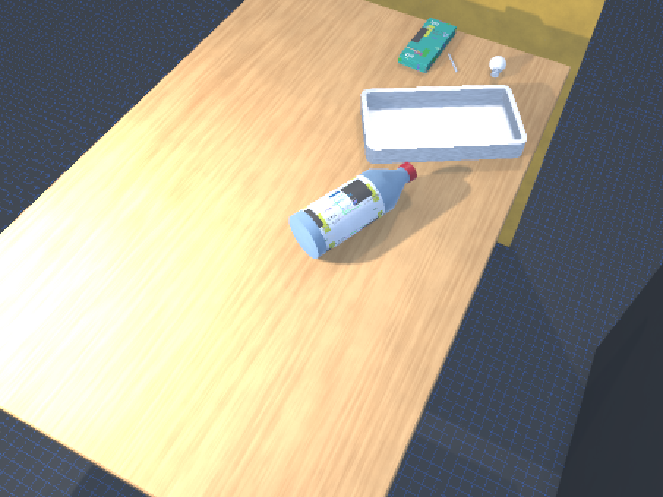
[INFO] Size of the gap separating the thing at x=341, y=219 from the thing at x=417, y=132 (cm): 3.3
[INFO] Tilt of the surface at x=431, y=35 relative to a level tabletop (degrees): 0
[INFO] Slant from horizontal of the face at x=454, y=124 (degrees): 0
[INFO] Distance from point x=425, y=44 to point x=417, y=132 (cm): 21.8
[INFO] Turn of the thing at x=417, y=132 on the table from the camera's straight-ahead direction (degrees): 88
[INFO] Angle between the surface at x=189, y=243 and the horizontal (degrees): 0
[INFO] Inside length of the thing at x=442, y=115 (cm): 24.2
